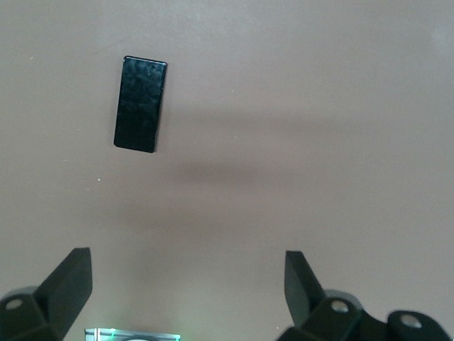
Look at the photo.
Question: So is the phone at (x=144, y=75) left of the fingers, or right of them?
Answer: left

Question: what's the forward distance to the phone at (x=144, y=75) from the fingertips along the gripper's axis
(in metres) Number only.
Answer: 0.403

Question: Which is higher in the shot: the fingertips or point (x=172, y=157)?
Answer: point (x=172, y=157)

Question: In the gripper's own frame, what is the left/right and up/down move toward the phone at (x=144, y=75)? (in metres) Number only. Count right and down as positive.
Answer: (-0.100, -0.119)

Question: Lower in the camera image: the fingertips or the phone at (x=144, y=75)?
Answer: the fingertips

